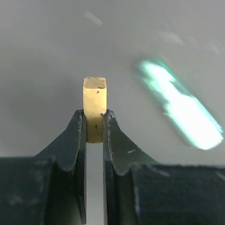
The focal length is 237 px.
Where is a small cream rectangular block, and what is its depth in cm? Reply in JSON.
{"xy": [95, 95], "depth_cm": 12.6}
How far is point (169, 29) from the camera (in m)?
0.178
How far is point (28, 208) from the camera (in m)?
0.031
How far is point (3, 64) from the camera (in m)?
0.207
